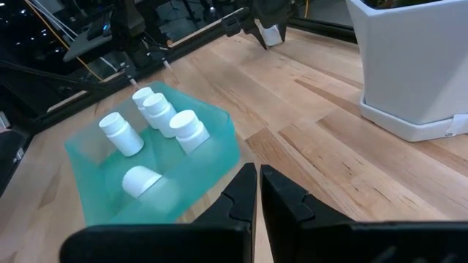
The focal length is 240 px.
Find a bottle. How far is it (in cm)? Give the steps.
Location: (122, 135)
Edges: (106, 116), (137, 152)
Size in the image = √((137 − 106)² + (152 − 116)²) = 48 px
Real size ≈ 7.6 cm
Depth = focal length × real size / size in the image = 240 × 7.6 / 48 = 38.0 cm
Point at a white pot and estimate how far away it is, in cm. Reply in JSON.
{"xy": [412, 36], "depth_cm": 18.2}
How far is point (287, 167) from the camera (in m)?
0.276
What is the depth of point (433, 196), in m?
0.200
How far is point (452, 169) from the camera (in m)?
0.211
